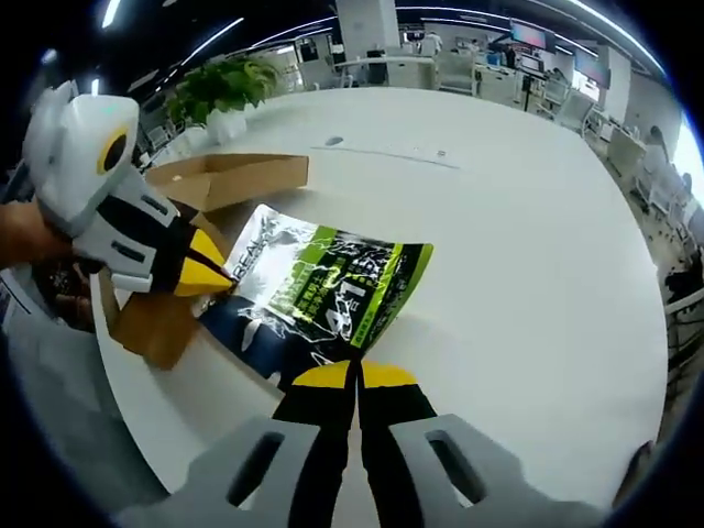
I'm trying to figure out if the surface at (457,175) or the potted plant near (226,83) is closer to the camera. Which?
the surface at (457,175)

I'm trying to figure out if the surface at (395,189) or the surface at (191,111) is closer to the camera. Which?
the surface at (395,189)

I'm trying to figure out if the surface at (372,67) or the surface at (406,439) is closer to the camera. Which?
the surface at (406,439)

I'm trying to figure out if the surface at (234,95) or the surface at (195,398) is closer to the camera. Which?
the surface at (195,398)

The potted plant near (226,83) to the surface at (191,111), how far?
13.6 cm

